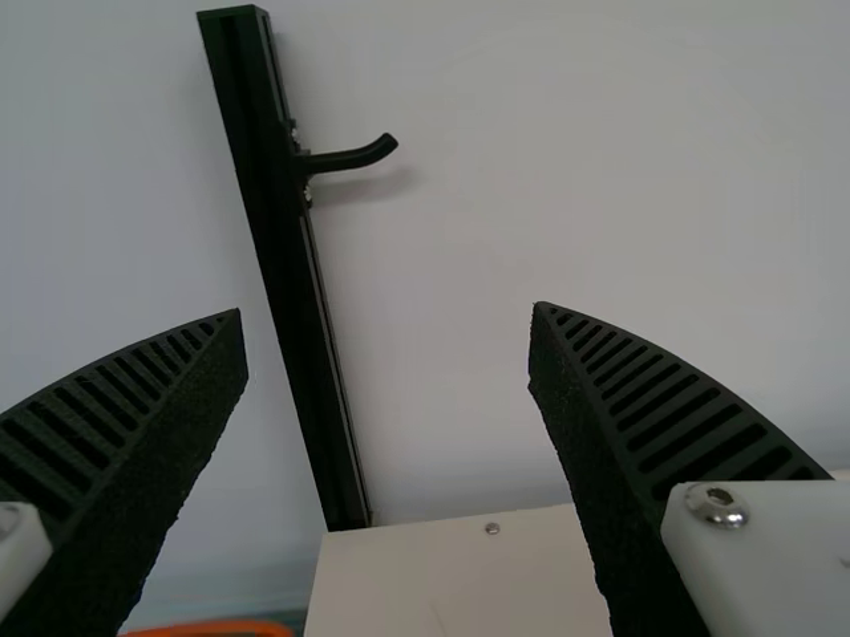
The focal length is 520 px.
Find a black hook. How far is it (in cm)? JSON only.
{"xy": [347, 159], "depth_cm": 41.3}
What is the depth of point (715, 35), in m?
0.421
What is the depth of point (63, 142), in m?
0.415
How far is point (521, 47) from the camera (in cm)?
41.7
